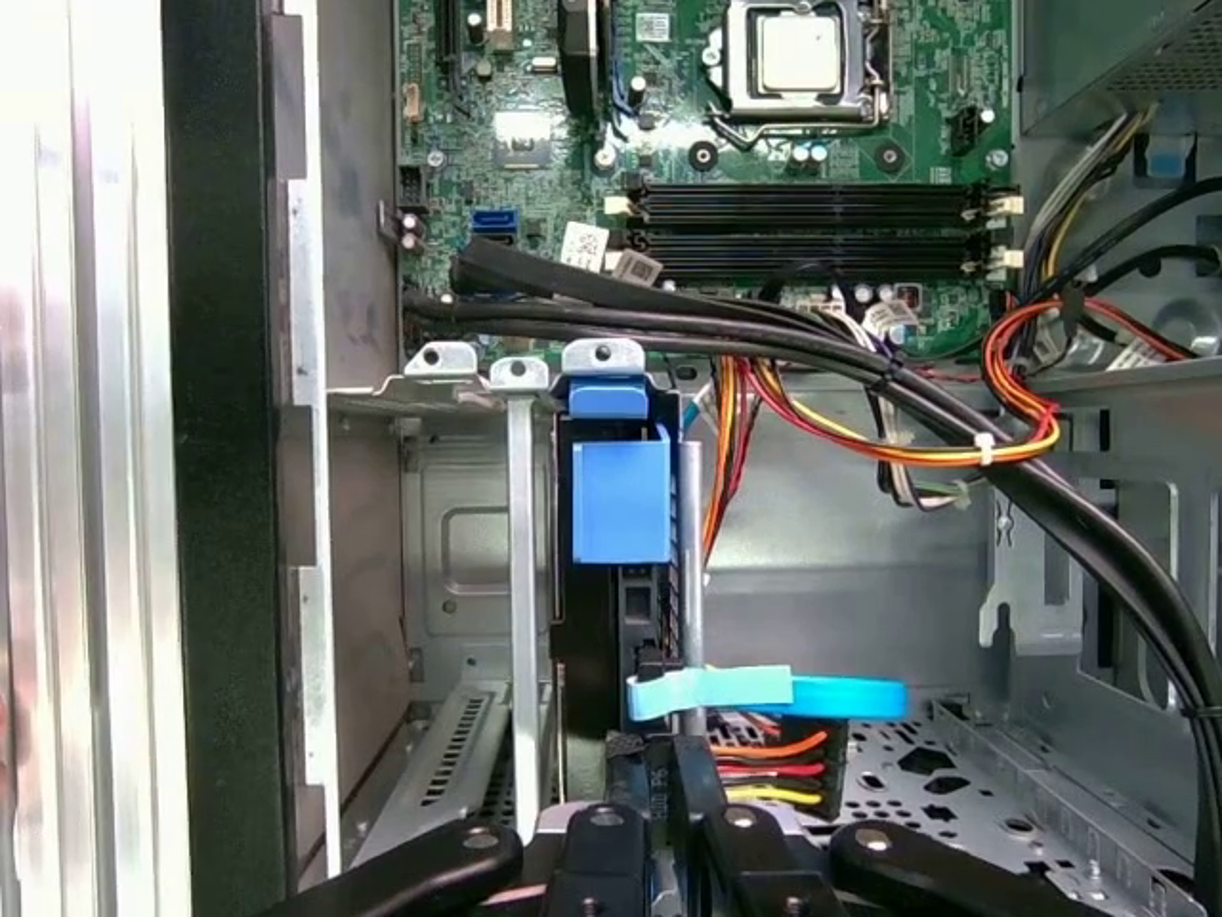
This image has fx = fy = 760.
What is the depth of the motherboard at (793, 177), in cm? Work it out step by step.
True size: about 24.2 cm
Edge pixels: (400, 177), (1009, 177)
Size in the image = 1009 - 400 = 609 px
Depth = focal length * true size / size in the image = 760 * 24.2 / 609 = 30.2 cm
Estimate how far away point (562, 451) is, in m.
0.164
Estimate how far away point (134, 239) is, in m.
0.310
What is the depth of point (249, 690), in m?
0.144
